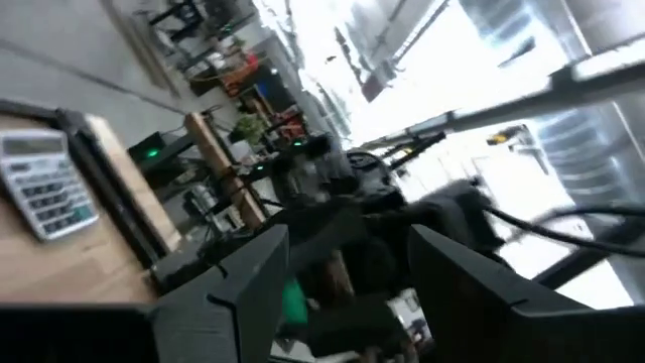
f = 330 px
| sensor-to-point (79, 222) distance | 0.5 m |
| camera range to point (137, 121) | 3.1 m |
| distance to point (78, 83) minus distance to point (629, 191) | 0.6 m |
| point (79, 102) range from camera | 2.4 m |
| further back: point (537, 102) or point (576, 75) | point (537, 102) |
